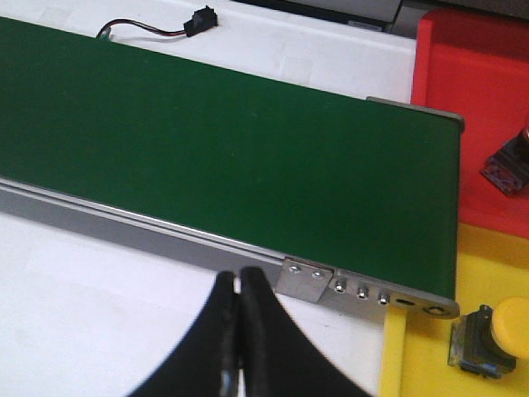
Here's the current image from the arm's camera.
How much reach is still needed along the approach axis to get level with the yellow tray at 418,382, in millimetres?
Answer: approximately 154 mm
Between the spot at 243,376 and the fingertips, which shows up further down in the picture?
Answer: the spot at 243,376
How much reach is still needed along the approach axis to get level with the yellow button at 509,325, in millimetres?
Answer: approximately 126 mm
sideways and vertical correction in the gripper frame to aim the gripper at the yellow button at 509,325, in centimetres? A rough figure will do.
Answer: right: 16 cm; down: 10 cm
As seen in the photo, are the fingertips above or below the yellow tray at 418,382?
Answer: above
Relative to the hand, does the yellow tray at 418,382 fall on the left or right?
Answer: right
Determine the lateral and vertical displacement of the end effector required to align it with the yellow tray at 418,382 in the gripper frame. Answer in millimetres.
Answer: right: 126 mm; down: 174 mm
